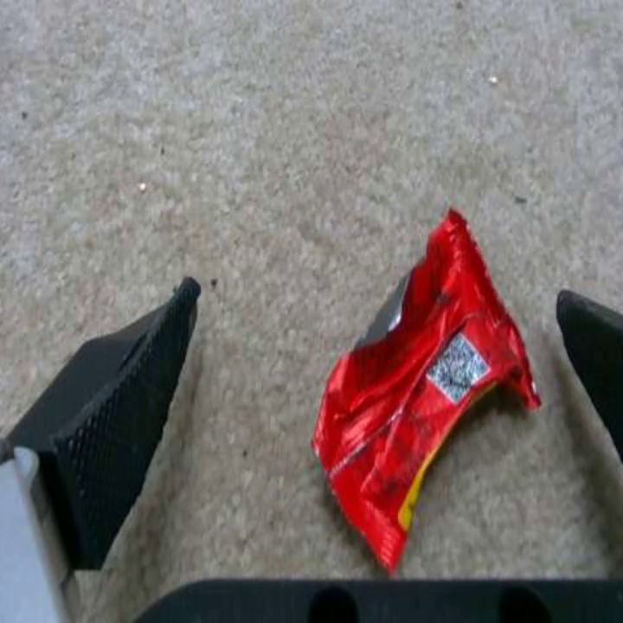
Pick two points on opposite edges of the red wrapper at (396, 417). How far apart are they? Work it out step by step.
Actual size ≈ 6.5 cm
Edges: (332, 491), (500, 300)
Size in the image = √((500 − 332)² + (491 − 300)²) = 254 px
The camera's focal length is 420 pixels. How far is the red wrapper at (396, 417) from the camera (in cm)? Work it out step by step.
Depth = focal length × actual size ÷ size in the image = 420 × 6.5 ÷ 254 = 10.7 cm
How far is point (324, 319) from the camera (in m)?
0.137
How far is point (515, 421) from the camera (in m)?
0.123
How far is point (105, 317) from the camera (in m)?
0.137
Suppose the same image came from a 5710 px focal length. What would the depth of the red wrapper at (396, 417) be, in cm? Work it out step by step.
Depth = focal length × actual size ÷ size in the image = 5710 × 6.5 ÷ 254 = 146.1 cm
